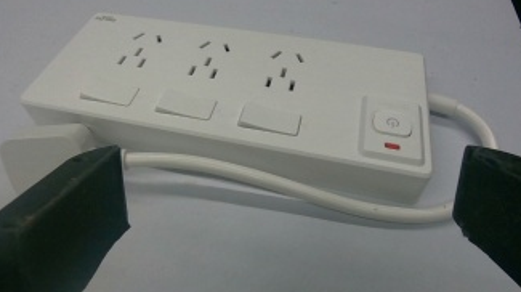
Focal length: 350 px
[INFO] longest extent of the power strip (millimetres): 210
